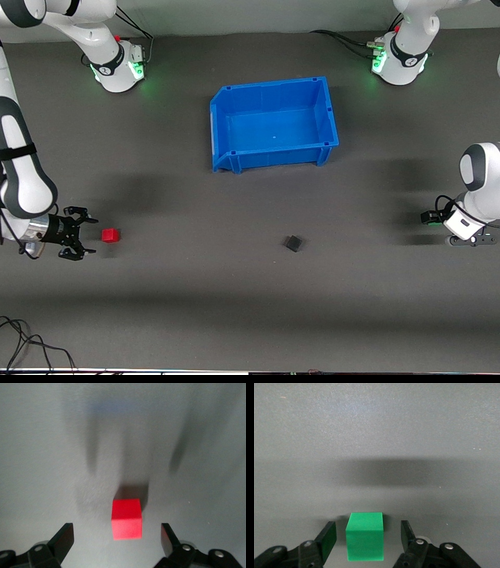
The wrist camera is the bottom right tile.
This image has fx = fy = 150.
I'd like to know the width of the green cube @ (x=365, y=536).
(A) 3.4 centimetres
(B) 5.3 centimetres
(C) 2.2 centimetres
A
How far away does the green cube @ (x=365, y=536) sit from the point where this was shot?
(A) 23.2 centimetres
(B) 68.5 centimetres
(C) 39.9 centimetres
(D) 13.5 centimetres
D
